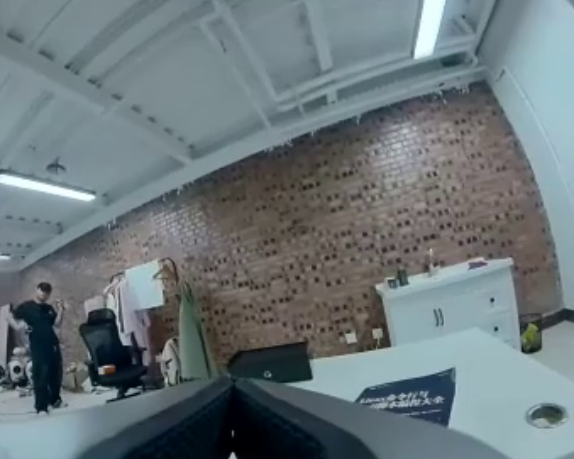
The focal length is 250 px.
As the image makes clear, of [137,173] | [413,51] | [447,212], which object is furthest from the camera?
[137,173]

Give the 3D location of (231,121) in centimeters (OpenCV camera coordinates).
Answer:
(-58.1, -120.3, 268.1)

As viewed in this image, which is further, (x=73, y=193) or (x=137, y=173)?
(x=137, y=173)

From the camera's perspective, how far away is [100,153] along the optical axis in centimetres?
234.7

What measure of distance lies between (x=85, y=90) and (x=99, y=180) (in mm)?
1683

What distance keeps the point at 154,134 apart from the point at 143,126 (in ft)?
0.54

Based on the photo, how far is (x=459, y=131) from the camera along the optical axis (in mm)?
2236

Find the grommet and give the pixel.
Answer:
(547, 415)

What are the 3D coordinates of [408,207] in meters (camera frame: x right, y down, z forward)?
(1.089, -0.204, 2.259)

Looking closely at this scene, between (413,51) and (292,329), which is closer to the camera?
(413,51)

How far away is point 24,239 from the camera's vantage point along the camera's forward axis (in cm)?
326.8

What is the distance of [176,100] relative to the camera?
2131mm

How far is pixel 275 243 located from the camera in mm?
2500

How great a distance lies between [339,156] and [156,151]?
80.61 inches

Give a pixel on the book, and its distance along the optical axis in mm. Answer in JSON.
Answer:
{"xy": [410, 402], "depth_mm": 352}

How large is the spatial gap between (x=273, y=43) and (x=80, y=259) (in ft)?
12.86

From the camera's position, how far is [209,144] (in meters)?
2.91

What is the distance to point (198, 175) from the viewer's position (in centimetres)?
280.6

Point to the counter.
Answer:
(490,380)

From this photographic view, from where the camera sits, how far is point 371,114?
2.45 meters
